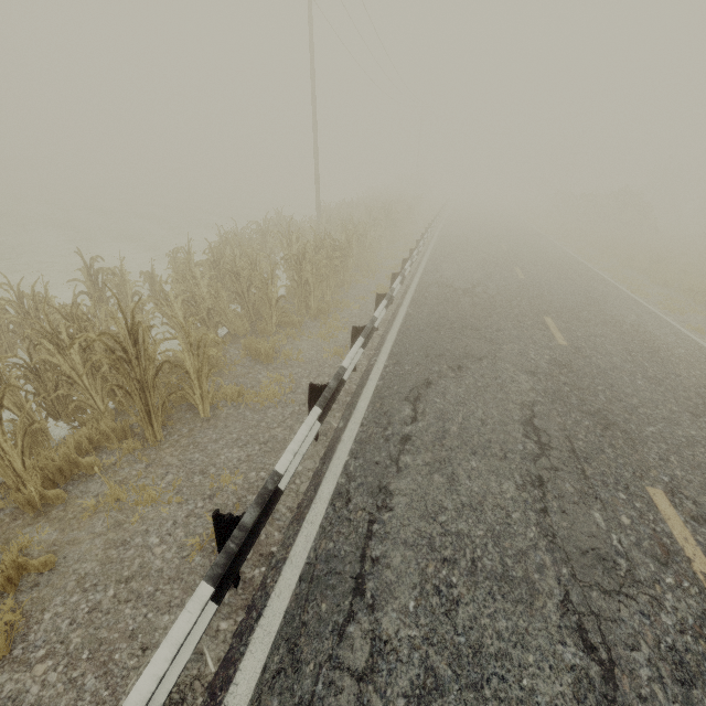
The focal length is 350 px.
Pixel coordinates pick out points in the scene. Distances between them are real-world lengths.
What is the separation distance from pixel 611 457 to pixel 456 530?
2.56 m

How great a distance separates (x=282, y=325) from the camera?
812cm

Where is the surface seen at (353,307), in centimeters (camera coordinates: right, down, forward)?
(2, -125, 961)

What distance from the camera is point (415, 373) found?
630cm

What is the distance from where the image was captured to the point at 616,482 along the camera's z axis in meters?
4.16

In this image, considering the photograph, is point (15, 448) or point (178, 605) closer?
point (178, 605)

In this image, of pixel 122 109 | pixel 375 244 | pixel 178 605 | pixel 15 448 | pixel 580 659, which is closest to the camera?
pixel 580 659

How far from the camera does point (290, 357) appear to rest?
6930 mm

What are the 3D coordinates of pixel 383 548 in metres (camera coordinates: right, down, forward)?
(0.29, 1.84, 3.33)

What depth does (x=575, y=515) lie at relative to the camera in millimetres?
3717

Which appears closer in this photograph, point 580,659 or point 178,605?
point 580,659

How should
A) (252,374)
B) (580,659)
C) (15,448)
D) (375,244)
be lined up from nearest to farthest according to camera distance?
1. (580,659)
2. (15,448)
3. (252,374)
4. (375,244)

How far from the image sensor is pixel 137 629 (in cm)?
281

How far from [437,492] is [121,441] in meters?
4.06

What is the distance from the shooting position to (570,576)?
3141 millimetres

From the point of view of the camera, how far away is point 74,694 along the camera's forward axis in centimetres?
245

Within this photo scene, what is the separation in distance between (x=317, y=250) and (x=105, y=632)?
28.3 ft

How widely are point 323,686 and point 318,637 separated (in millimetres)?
299

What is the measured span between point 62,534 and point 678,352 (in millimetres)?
11178

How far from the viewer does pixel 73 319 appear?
201 inches

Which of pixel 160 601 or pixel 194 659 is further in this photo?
pixel 160 601
